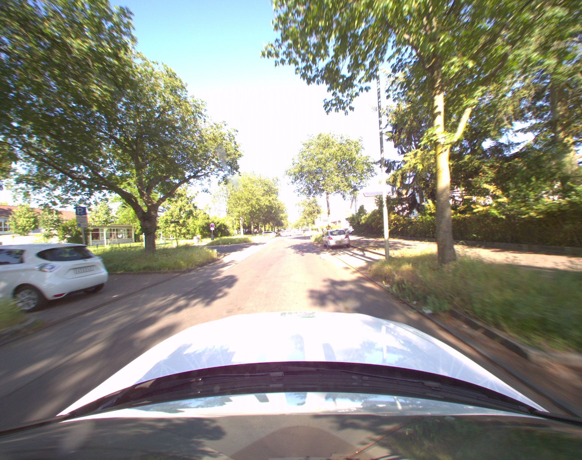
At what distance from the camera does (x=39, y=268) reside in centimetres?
507

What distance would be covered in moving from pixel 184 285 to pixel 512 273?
26.6 feet

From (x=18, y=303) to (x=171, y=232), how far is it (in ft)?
107

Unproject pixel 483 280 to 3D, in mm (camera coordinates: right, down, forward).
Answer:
(3225, 878, 3733)

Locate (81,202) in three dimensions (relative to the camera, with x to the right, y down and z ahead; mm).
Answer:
(-13365, -1627, 13652)

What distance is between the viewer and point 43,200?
12529mm

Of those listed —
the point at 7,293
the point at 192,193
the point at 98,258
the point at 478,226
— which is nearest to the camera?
the point at 7,293

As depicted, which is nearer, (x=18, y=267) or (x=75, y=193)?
(x=18, y=267)

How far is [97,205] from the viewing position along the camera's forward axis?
14.1m

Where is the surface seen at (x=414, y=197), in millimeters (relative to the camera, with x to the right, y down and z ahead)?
(17956, -4548, 32749)

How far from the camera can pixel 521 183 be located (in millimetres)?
9469

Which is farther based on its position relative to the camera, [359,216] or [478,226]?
[359,216]

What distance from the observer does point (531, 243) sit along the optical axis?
860cm

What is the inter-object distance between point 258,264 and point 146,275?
4536 millimetres

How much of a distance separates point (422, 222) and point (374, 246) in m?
5.31

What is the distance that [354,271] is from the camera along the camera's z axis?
7.99 metres

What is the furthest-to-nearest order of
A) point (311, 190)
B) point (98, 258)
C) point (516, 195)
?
point (311, 190)
point (516, 195)
point (98, 258)

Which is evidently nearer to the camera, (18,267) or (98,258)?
(18,267)

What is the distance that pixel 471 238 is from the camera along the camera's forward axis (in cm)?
1333

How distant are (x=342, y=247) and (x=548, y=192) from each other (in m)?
10.7

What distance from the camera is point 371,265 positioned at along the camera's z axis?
292 inches

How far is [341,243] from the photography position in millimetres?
15956

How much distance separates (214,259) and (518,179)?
1535 centimetres
